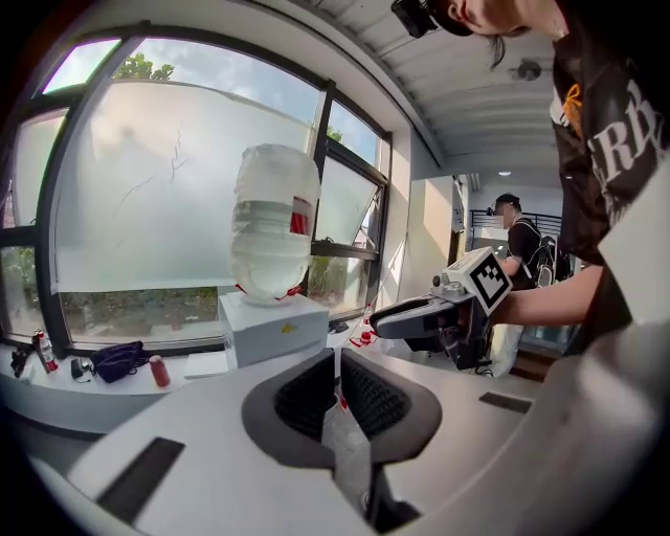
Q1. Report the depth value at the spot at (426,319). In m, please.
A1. 0.182 meters

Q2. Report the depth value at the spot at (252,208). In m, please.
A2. 0.364 meters

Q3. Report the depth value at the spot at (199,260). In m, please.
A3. 0.730 meters

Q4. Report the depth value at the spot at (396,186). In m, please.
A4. 1.543 meters

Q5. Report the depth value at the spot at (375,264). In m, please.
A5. 1.733 meters

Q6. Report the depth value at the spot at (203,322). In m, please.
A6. 0.799 meters

